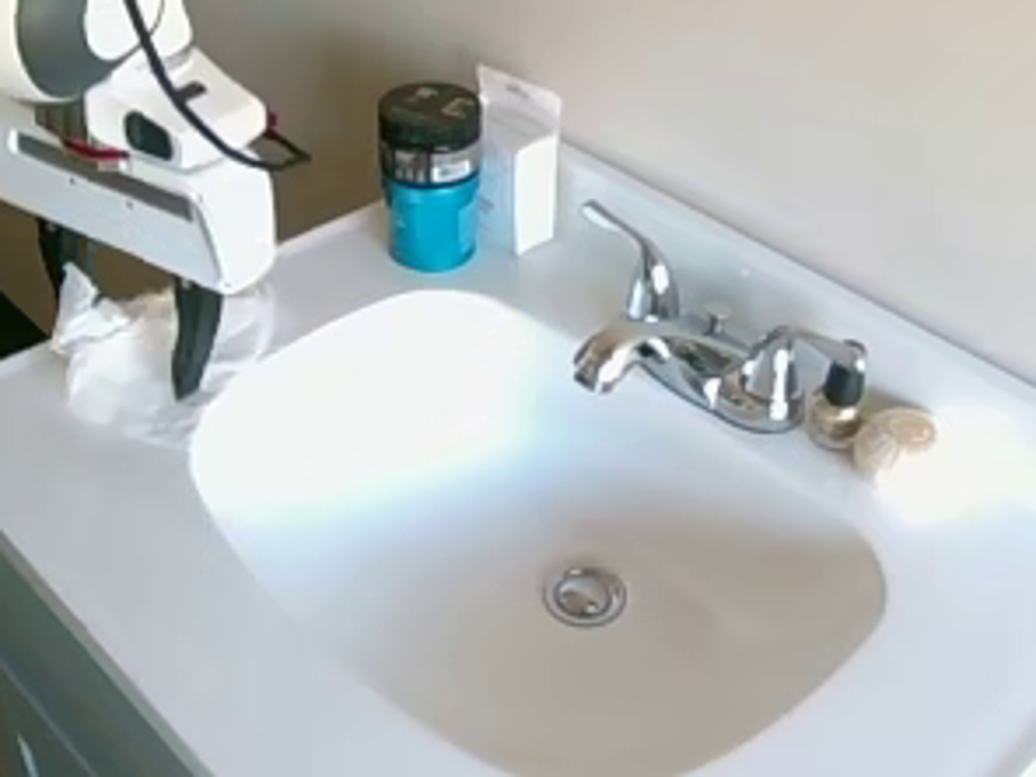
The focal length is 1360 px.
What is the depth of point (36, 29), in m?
0.603
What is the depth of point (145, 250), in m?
0.779
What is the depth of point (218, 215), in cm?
72.7
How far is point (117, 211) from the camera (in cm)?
77.8
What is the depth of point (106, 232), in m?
0.791
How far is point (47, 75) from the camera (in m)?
0.618
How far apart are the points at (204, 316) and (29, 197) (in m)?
0.129
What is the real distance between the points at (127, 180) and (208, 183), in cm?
7.0
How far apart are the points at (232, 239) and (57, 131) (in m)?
0.110
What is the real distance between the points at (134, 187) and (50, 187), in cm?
7.0
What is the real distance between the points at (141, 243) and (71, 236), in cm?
7.6
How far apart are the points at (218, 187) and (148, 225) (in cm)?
6.7
